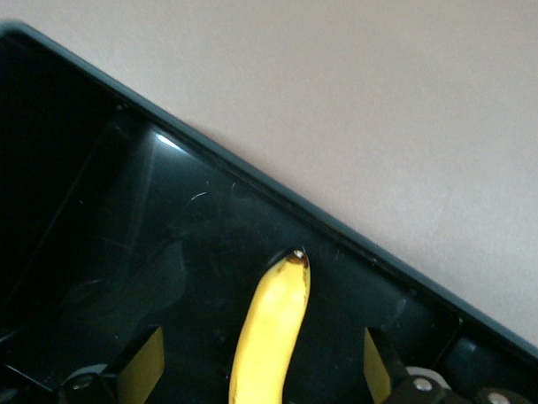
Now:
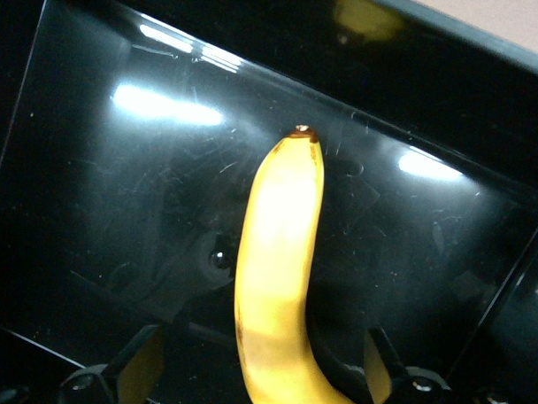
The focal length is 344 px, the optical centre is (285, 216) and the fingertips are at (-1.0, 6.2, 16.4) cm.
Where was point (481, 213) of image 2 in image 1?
[416, 322]
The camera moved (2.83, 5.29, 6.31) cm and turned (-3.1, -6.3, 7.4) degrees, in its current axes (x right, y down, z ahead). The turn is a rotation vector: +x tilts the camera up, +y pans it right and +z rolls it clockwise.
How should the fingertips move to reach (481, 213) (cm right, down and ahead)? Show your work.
In image 1: (416, 322)
Lens distortion: small
Corrected for the turn = (416, 322) rotated by (3.1, 6.3, -7.4) degrees = (471, 286)
Disparity in y = 286 - 213 = 73 px
Pixels from centre = 286 - 216 = 70 px
Depth = (focal length * move down - pixels from centre * move ahead) / disparity = (344 * 5.29 - 70 * 6.31) / 73 = (1819.76 - 441.7) / 73 = 1378.06 / 73 = 18.9 cm
Right of the camera = (x - centre x) * depth / focal length = (481 - 285) * 18.9 / 344 = 10.8 cm
Down from the camera = (y - centre y) * depth / focal length = (213 - 216) * 18.9 / 344 = -0.2 cm
Offset = (right, down, depth) - fingertips = (10.8, -0.2, 18.9) - (-1.0, 6.2, 16.4) = (11.8, -6.4, 2.5) cm
If I closed now, would that point be between the fingertips? no
